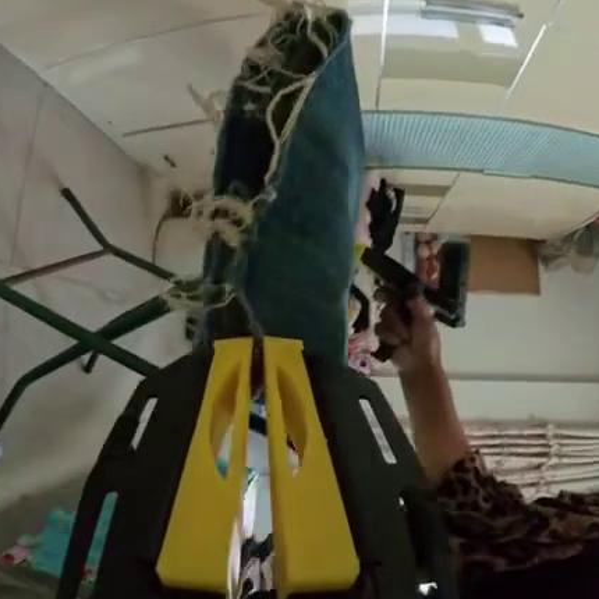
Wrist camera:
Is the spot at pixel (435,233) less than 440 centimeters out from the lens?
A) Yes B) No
A
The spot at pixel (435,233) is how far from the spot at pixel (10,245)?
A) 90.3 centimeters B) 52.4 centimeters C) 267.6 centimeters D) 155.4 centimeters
C
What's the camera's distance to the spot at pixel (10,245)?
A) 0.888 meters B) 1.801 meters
A
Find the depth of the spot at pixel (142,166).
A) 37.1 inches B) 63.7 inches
B
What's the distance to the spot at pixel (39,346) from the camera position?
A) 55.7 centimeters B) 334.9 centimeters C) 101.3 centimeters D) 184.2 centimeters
C
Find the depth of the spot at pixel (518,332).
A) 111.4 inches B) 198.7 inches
A
